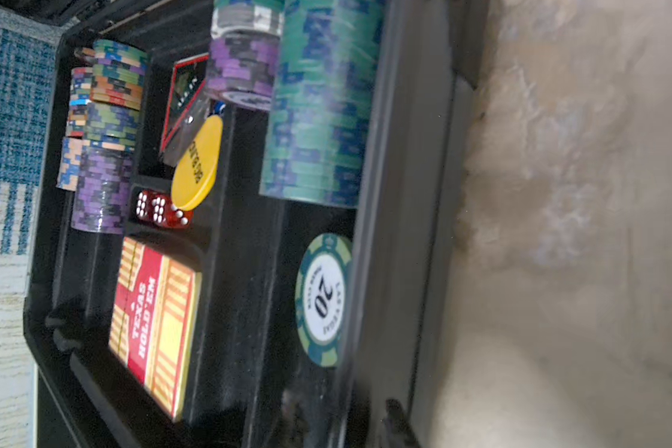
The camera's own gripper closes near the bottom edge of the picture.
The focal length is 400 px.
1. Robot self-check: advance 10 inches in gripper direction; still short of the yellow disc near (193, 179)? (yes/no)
no
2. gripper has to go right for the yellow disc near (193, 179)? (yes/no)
no
